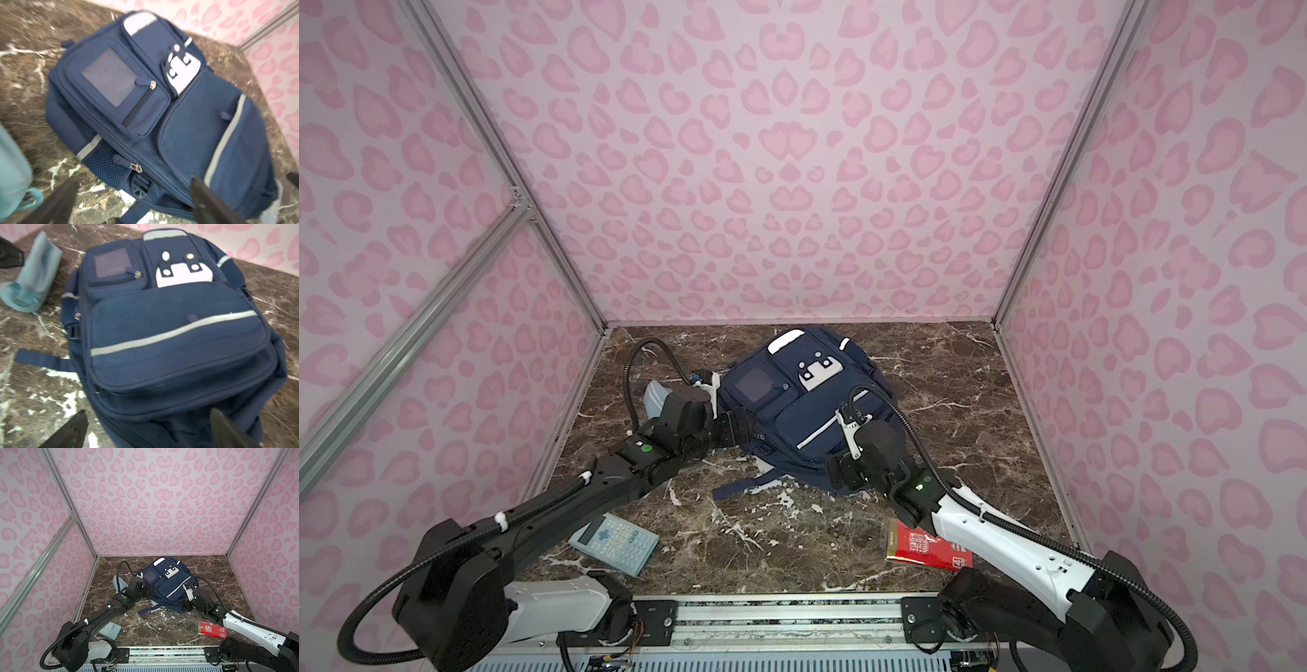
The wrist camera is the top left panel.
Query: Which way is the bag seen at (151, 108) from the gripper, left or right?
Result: Right
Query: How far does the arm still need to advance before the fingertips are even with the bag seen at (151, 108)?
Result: 0.137 m
